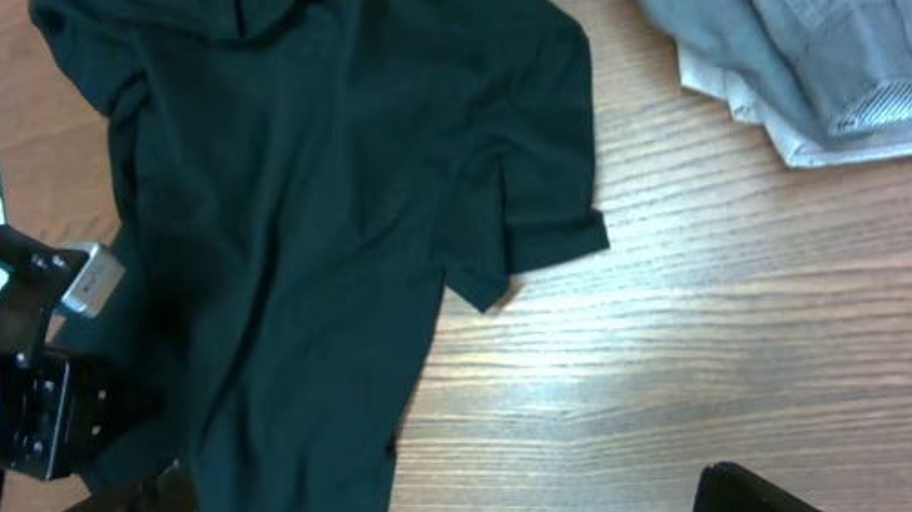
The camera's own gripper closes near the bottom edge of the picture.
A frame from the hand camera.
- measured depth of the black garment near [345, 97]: 43 cm
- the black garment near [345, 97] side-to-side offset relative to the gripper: left 7 cm
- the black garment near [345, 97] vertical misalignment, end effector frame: up 1 cm
